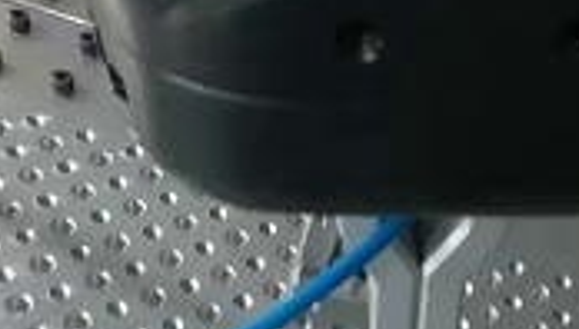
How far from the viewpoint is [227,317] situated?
1.151 feet

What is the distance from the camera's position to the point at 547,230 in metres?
0.421

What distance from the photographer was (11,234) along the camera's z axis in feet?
1.183

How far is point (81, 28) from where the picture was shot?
0.457 m

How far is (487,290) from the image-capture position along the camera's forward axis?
38.7 centimetres

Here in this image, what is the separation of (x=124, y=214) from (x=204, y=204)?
0.103 feet

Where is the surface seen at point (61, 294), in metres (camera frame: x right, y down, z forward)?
(-0.078, 0.045, 0.348)

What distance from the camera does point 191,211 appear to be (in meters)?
0.387

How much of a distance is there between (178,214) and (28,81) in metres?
0.091

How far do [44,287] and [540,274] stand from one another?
192 millimetres

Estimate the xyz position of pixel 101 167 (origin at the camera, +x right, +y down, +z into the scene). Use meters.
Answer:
(-0.072, 0.002, 0.396)

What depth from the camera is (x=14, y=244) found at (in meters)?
0.357

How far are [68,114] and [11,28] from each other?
0.059 metres

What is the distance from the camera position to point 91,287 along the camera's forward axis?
13.90 inches

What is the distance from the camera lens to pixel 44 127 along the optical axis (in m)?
0.405

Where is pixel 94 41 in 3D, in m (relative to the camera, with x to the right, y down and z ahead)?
(-0.083, -0.052, 0.445)
